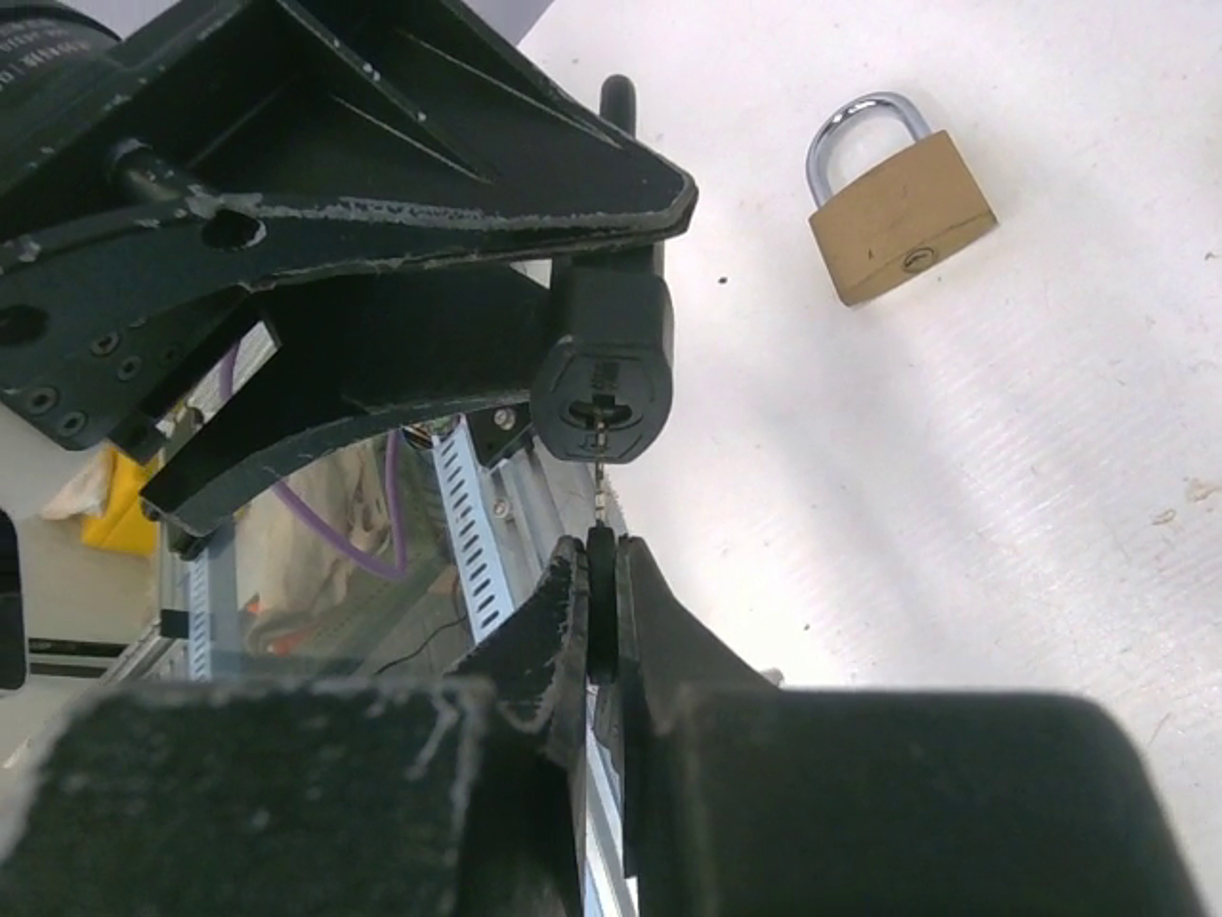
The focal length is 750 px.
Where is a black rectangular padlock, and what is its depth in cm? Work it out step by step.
Location: (608, 367)
Endpoints: (544, 359), (672, 363)
Size in pixels = √((672 − 544)² + (363 − 359)²) = 128 px
Real size ≈ 2.4 cm
Depth = focal length × real size ÷ size in pixels = 750 × 2.4 ÷ 128 = 14.1 cm
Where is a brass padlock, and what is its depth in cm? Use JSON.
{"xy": [919, 209], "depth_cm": 30.6}
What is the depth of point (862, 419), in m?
0.317
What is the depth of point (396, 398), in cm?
18.3
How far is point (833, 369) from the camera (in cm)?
33.2
